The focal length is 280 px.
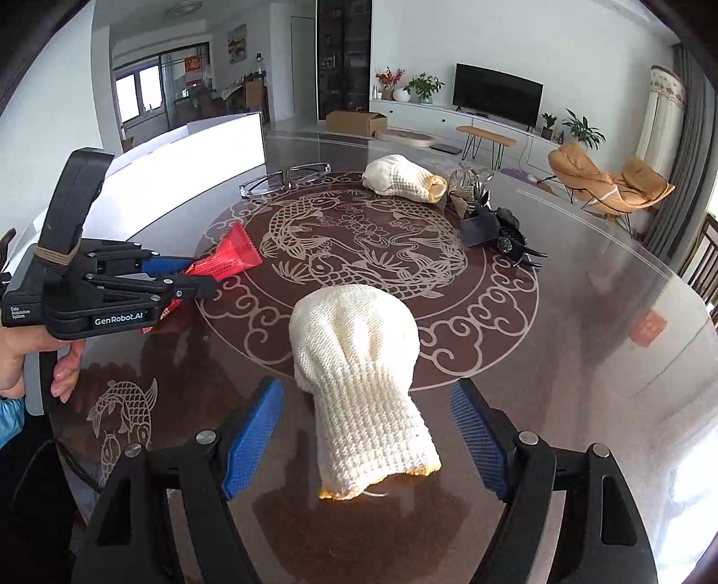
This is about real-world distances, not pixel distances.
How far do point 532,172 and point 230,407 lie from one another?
2.86m

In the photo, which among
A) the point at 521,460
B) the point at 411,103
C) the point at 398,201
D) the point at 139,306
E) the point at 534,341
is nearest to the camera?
the point at 521,460

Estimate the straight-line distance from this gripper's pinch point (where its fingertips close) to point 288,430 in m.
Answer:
0.05

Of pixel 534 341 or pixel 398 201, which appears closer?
pixel 534 341

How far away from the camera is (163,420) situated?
5.21 inches

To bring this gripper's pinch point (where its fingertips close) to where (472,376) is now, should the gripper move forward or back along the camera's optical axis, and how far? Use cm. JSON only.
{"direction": "forward", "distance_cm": 3.3}

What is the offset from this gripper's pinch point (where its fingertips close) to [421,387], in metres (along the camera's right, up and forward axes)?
(0.034, -0.011, 0.029)

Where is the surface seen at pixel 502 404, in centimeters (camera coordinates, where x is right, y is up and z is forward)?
(8.6, -5.9, 14.9)

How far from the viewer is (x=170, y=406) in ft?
0.46

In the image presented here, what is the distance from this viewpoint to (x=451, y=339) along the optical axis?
18.2 cm

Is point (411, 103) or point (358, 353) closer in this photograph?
point (358, 353)

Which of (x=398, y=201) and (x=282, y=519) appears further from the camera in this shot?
(x=398, y=201)

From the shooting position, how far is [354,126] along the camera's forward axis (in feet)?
8.14

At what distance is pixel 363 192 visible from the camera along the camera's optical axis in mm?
336

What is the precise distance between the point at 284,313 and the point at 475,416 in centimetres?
15.0

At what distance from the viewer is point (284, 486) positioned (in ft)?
0.38

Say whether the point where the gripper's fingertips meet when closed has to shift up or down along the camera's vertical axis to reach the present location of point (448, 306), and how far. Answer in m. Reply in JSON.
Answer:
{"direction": "up", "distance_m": 0.038}

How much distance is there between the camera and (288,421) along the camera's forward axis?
14.2 centimetres

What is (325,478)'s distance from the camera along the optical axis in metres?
0.10

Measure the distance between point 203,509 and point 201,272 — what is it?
0.19 meters

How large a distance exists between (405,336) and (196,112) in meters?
5.63

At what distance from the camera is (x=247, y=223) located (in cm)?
28.4

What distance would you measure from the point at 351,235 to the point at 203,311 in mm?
154

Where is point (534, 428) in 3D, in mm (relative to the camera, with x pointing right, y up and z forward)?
(105, -74, 135)

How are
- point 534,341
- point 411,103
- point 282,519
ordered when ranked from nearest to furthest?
1. point 282,519
2. point 534,341
3. point 411,103

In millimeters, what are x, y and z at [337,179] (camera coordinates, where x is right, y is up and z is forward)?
(-38, 186, 367)

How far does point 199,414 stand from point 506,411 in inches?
7.45
